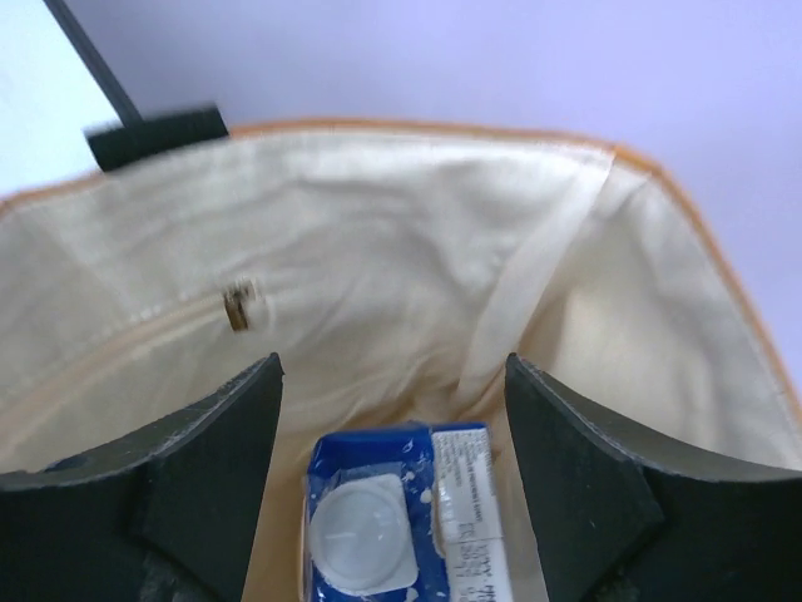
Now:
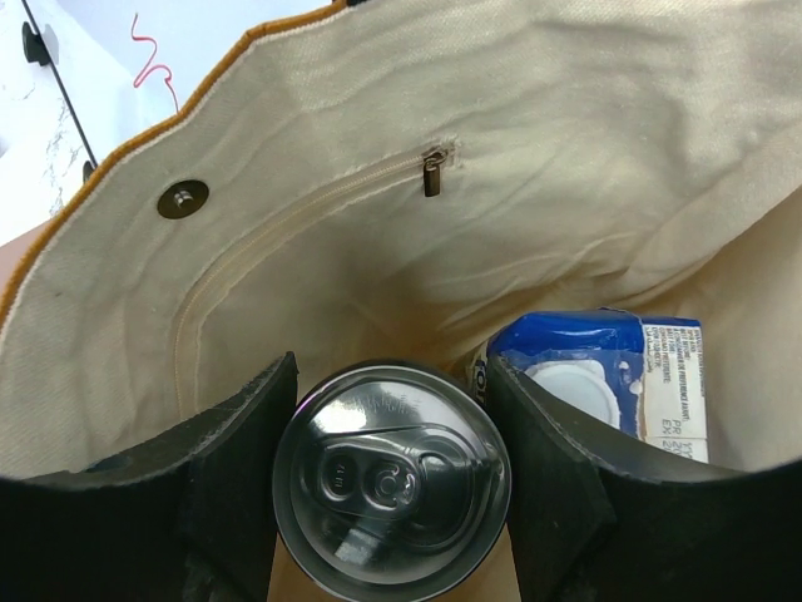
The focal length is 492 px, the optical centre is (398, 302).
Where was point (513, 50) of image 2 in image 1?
[278, 204]
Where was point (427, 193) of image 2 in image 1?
[235, 329]
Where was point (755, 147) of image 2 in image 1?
[500, 268]
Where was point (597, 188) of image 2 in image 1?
[401, 310]
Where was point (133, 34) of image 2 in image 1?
out of view
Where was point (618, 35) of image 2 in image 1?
[358, 190]
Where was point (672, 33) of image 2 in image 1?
[397, 187]
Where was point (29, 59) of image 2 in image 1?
out of view
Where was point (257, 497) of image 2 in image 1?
on the gripper
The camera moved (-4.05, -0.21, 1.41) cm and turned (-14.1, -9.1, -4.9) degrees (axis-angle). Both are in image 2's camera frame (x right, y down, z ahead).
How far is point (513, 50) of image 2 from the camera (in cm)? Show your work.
Match in image 1: (278, 204)
Lens distortion: small
Without the rotation = (278, 204) rotated by (14.1, 9.1, 4.9) degrees = (367, 66)
Disparity in x = 367 − 513 = -146 px
Pixels from centre = 367 − 398 = -31 px
Depth = (focal length × move right − pixels from centre × move ahead) / disparity = (492 × (-4.05) − (-31) × 1.41) / (-146) = (-1992.6 − (-43.71)) / (-146) = -1948.89 / (-146) = 13.3 cm
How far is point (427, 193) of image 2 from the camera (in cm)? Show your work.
Match in image 1: (235, 329)
Lens distortion: small
Without the rotation = (235, 329) rotated by (14.1, 9.1, 4.9) degrees = (319, 197)
Disparity in x = 319 − 427 = -108 px
Pixels from centre = 319 − 398 = -79 px
Depth = (focal length × move right − pixels from centre × move ahead) / disparity = (492 × (-4.05) − (-79) × 1.41) / (-108) = (-1992.6 − (-111.39)) / (-108) = -1881.21 / (-108) = 17.4 cm
